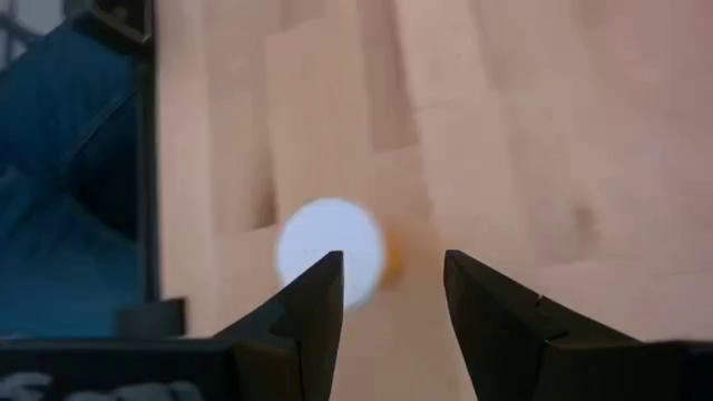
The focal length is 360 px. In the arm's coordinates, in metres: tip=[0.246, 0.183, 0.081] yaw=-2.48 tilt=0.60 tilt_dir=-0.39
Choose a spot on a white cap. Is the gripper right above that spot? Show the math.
White cap: at (332, 224)
Where the gripper would land: (432, 260)
Gap right in the image ≈ -0.037 m
Gap up in the image ≈ 0.016 m
Image right, in the arm's axes = (cos(yaw), sin(yaw)) = (cos(-2.48), sin(-2.48)) = (-0.789, -0.614)
Image up, in the arm's axes = (-sin(yaw), cos(yaw)) = (0.614, -0.789)
Move = gap right × image right + gap up × image up = -0.037 × (-0.789, -0.614) + 0.016 × (0.614, -0.789) = (0.039, 0.010) m
New position = tip + move = (0.246, 0.183) + (0.039, 0.010) = (0.285, 0.193) m
Distance to move = √(0.039² + 0.010²) = 0.040 m
Lined up (within 0.02 m)? 0.040 ≥ 0.02, so no
